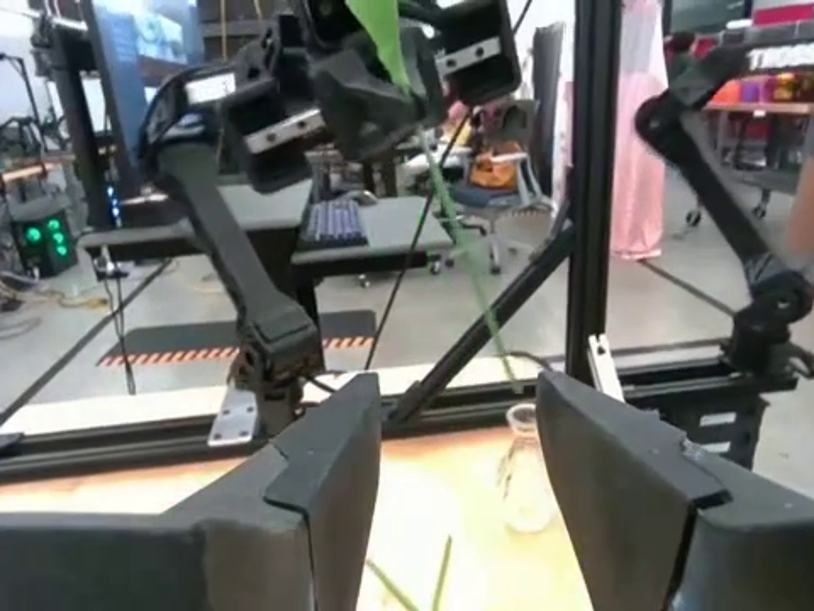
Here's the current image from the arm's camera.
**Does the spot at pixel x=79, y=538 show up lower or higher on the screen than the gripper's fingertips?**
lower

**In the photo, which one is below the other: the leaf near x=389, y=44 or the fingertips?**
the fingertips

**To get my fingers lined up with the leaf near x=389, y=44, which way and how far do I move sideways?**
left by 0.8 inches

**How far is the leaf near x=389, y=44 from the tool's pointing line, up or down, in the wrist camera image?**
up by 3.5 inches

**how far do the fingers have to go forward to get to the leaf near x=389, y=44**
about 9.0 inches

